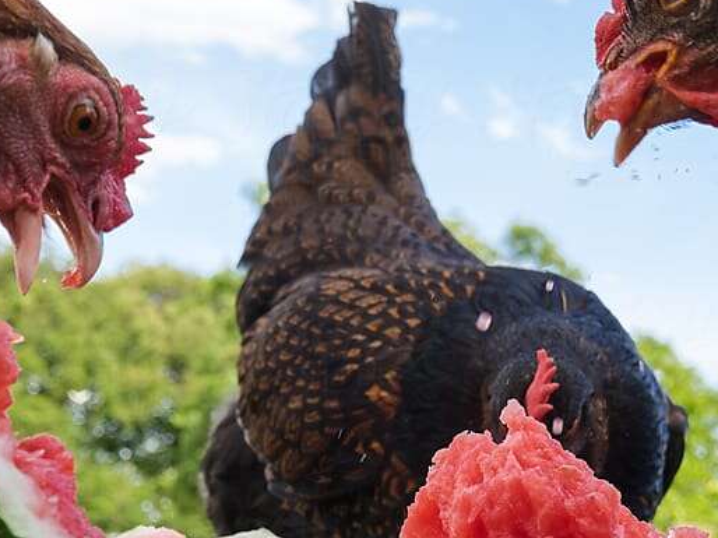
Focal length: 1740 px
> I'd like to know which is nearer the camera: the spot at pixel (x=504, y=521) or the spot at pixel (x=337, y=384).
the spot at pixel (x=504, y=521)
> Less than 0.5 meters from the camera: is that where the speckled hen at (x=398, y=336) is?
no
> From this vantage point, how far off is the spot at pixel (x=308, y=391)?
0.842 meters
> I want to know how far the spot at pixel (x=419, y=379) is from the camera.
0.830 meters
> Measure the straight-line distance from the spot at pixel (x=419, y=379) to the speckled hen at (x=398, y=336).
0.025 meters
